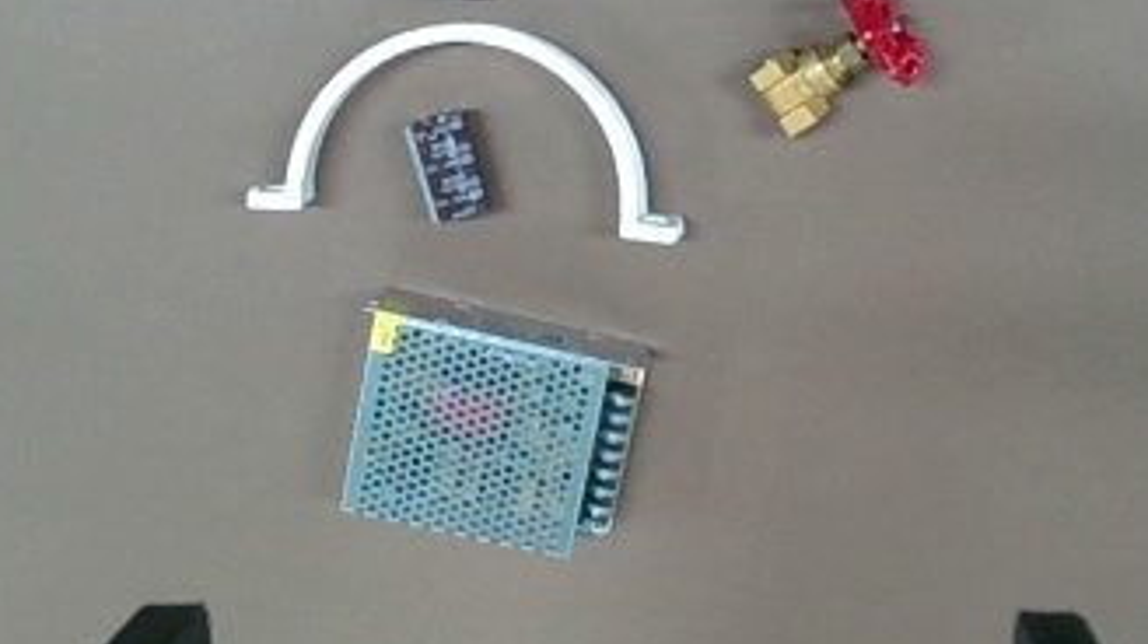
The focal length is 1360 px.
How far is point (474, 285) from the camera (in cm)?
64.8
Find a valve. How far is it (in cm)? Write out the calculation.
Position in the image: (799, 78)
Edges: (769, 99), (904, 18)
Size in the image = sqrt((904 - 769)**2 + (99 - 18)**2) = 157 px
Real size ~ 7.0 cm
Depth = focal length * real size / size in the image = 1360 * 7.0 / 157 = 60.6 cm
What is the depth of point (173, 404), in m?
0.661
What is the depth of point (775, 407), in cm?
65.2
